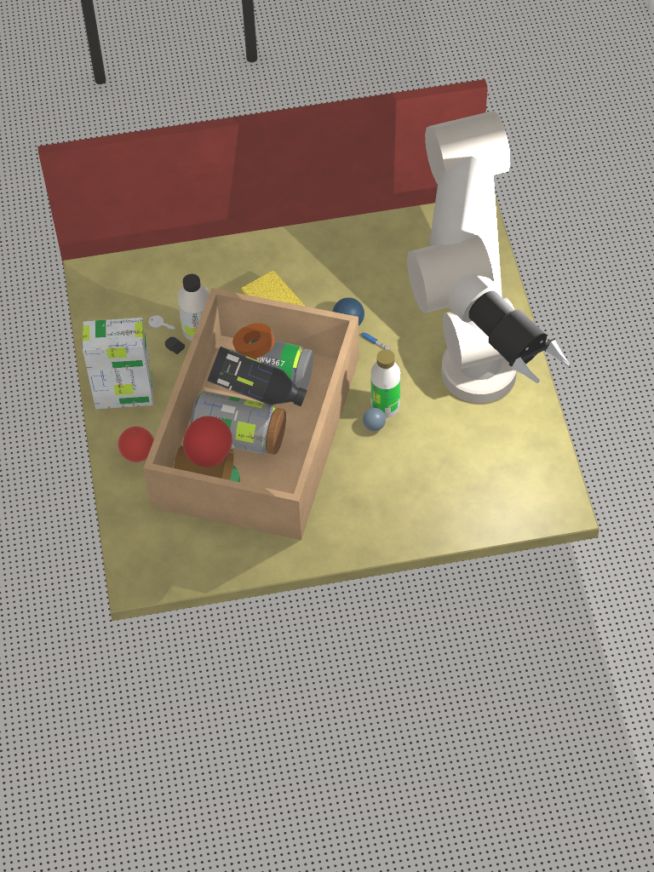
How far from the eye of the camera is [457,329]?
3069 mm

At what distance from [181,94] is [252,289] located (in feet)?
4.651

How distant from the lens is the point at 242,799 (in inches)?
138.79

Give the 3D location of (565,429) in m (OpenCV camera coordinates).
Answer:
(0.405, -0.011, 3.151)

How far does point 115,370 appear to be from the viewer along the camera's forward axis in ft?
10.184

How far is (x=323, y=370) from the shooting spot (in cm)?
322.8

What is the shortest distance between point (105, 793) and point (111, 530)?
0.715 meters

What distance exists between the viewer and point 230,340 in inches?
128.67

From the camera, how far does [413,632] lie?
3716mm

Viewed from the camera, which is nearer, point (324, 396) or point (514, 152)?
point (324, 396)

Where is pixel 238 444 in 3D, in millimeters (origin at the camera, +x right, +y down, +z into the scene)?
(-147, 13, 3090)

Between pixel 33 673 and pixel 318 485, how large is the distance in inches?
35.58

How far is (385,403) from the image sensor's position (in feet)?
10.286

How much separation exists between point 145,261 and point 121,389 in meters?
0.327

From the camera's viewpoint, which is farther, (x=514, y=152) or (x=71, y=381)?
(x=514, y=152)

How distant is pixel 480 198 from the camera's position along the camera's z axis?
9.371ft

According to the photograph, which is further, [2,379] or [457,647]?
[2,379]
